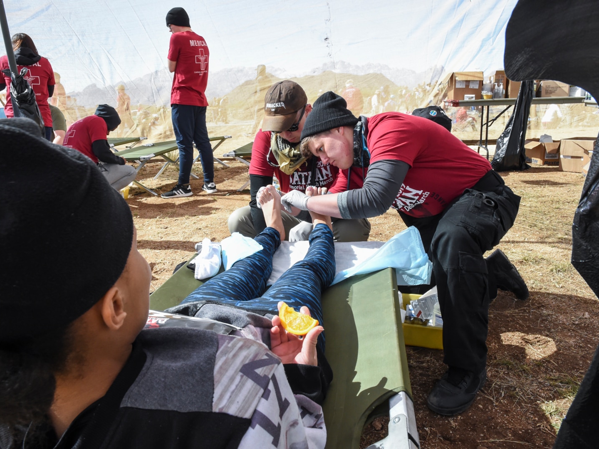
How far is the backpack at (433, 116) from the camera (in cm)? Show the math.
Edges: (413, 111), (451, 128)
Physical size ≈ 41.2 cm
Size in pixels = sqrt((451 - 413)^2 + (128 - 111)^2) = 42 px
Focal length ≈ 430 px
Depth = focal length * physical size / size in pixels = 430 * 41.2 / 42 = 421.8 cm
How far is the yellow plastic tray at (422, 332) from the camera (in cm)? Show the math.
Edges: (419, 295), (419, 347)
Physical size ≈ 27.0 cm
Size in pixels = 347 - 295 = 52 px
Depth = focal length * physical size / size in pixels = 430 * 27.0 / 52 = 223.3 cm
